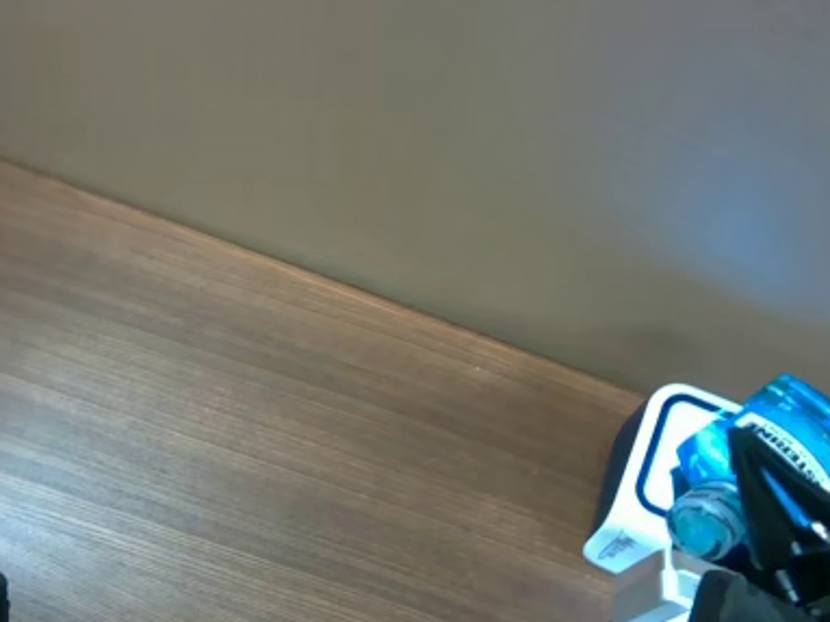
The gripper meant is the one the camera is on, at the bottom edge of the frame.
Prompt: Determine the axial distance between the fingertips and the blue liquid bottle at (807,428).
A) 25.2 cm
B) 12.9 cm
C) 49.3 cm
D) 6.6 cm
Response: A

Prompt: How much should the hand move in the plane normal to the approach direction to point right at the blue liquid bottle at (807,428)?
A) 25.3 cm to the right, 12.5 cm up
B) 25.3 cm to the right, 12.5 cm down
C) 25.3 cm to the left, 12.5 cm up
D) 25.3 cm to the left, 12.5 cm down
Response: B

